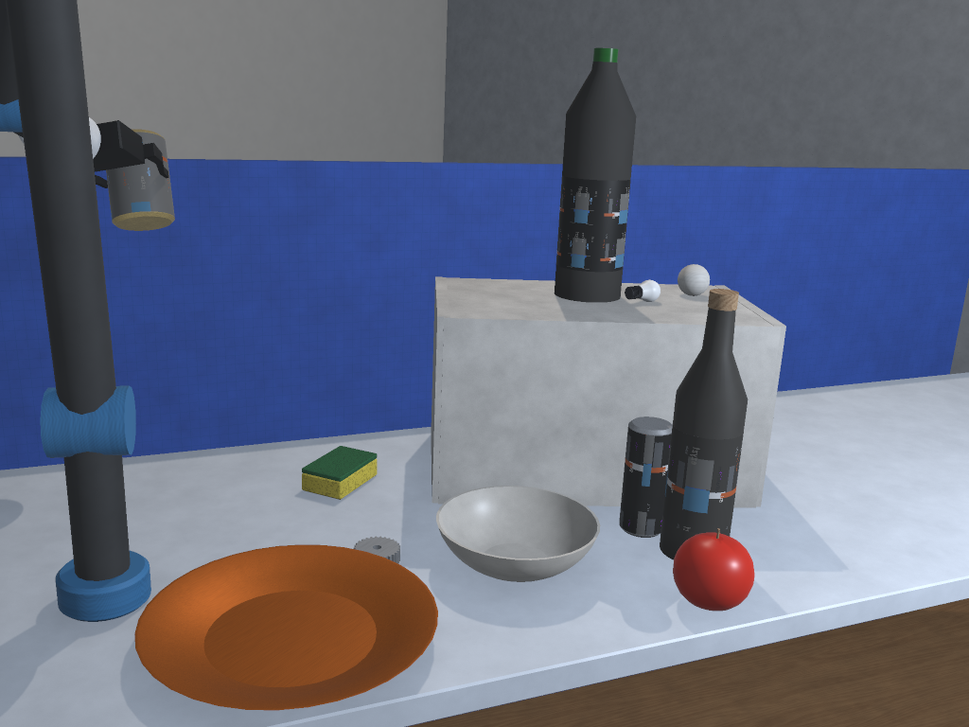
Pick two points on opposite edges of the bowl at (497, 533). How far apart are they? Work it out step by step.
Actual span ≈ 17.0 cm
Edges: (441, 533), (598, 533)
Span in pixels = 598 - 441 = 157 px
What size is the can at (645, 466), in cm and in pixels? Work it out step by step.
Actual span ≈ 14.0 cm
Edges: (638, 536), (651, 416)
Span in pixels = sqrt((651 - 638)^2 + (536 - 416)^2) = 121 px
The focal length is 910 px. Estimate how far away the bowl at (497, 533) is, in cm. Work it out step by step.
Distance = focal length * actual span / span in pixels = 910 * 17.0 / 157 = 98.5 cm
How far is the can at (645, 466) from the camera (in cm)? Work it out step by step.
Distance = focal length * actual span / span in pixels = 910 * 14.0 / 121 = 105.3 cm
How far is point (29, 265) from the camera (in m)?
1.21
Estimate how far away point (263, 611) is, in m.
0.88
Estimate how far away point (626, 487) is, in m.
1.06
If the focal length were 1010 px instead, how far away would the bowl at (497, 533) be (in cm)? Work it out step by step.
Distance = focal length * actual span / span in pixels = 1010 * 17.0 / 157 = 109.4 cm
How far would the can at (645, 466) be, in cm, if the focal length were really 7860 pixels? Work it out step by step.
Distance = focal length * actual span / span in pixels = 7860 * 14.0 / 121 = 909.4 cm
